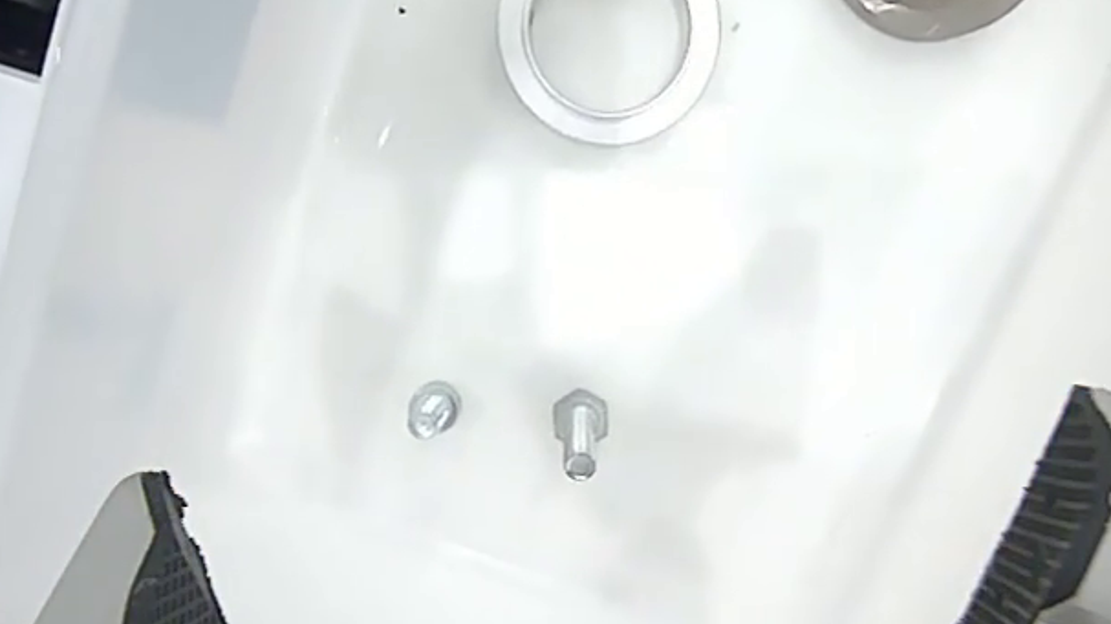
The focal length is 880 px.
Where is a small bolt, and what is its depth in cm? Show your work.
Pixel: (577, 432)
Endpoints: (580, 388), (580, 480)
Size in pixels = 480 - 388 = 92 px
Actual size: about 2.3 cm
Distance = focal length * actual size / size in pixels = 880 * 2.3 / 92 = 22.0 cm
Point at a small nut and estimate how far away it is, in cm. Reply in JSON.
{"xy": [432, 403], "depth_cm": 22.4}
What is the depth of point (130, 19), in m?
0.118
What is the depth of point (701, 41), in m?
0.196
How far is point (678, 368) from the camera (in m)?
0.230
